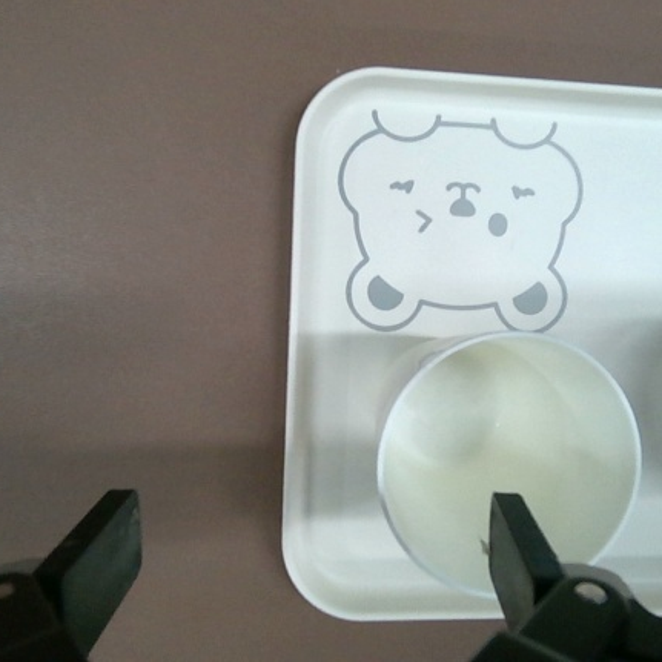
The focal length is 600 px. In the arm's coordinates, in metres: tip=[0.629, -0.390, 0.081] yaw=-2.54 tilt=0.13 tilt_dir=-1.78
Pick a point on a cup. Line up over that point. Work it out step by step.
Cup: at (506, 412)
Going straight down, the gripper lands at: (309, 452)
Gap right in the image ≈ 0.082 m
Gap up in the image ≈ 0.013 m
Image right, in the arm's axes = (cos(yaw), sin(yaw)) = (cos(-2.54), sin(-2.54)) = (-0.824, -0.566)
Image up, in the arm's axes = (-sin(yaw), cos(yaw)) = (0.566, -0.824)
Move = gap right × image right + gap up × image up = 0.082 × (-0.824, -0.566) + 0.013 × (0.566, -0.824) = (-0.060, -0.057) m
Goal = tip + move = (0.629, -0.390) + (-0.060, -0.057) = (0.569, -0.447) m
Distance to move = √((-0.060)² + (-0.057)²) = 0.083 m
Lined up before moving (within 0.02 m)? 0.083 ≥ 0.02, so no
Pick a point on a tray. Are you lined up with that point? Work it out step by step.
Tray: at (648, 223)
Going straight down, the gripper lands at: (309, 452)
Gap right in the image ≈ 0.148 m
Gap up in the image ≈ 0.091 m
Image right, in the arm's axes = (cos(yaw), sin(yaw)) = (cos(-2.54), sin(-2.54)) = (-0.824, -0.566)
Image up, in the arm's axes = (-sin(yaw), cos(yaw)) = (0.566, -0.824)
Move = gap right × image right + gap up × image up = 0.148 × (-0.824, -0.566) + 0.091 × (0.566, -0.824) = (-0.070, -0.159) m
Goal = tip + move = (0.629, -0.390) + (-0.070, -0.159) = (0.559, -0.549) m
Distance to move = √((-0.070)² + (-0.159)²) = 0.174 m
Lined up (within 0.02 m)? 0.174 ≥ 0.02, so no
